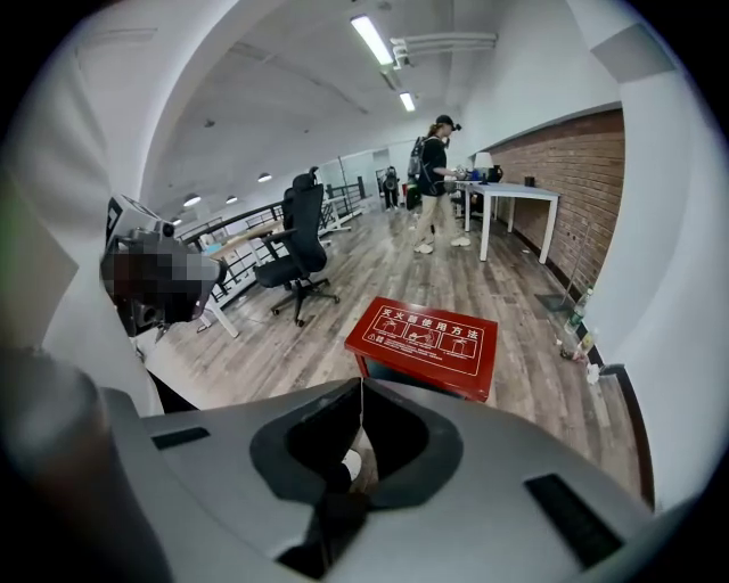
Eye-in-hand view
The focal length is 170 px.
The vector from the spot at pixel (440, 167) to the box near (424, 341) has a length of 1.89m.
The scene depth at the spot at pixel (252, 274) is 2.44m.
The distance of the spot at pixel (425, 321) from the spot at pixel (252, 274) is about 2.78m.
The range from the camera to the box near (424, 341) is 0.40m.
